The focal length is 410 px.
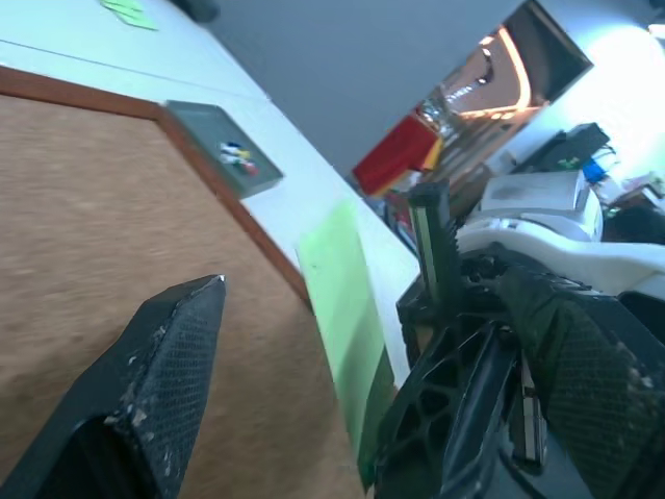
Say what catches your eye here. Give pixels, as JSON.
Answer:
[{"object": "note", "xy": [341, 297]}]

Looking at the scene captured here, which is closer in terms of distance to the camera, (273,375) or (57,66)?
(273,375)

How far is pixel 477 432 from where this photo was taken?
9.2cm

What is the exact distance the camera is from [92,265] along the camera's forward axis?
0.533 feet

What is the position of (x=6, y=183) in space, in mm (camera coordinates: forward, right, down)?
(160, -128, -26)

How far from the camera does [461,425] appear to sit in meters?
0.092

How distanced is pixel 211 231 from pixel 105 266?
0.081 metres

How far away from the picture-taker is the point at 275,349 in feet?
0.689

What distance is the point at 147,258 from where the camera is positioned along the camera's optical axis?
188mm

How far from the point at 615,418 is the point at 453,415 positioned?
0.036 meters

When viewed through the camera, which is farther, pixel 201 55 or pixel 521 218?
pixel 201 55

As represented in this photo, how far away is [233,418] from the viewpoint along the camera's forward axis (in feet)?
0.528

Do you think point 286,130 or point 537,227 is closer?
point 537,227

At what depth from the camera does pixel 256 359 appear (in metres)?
0.194

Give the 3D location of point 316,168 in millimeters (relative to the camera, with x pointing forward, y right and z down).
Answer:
(578, -22, -114)

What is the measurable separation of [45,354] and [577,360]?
0.144 m

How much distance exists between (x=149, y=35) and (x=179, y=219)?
1.035 feet

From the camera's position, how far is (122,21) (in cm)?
40.5
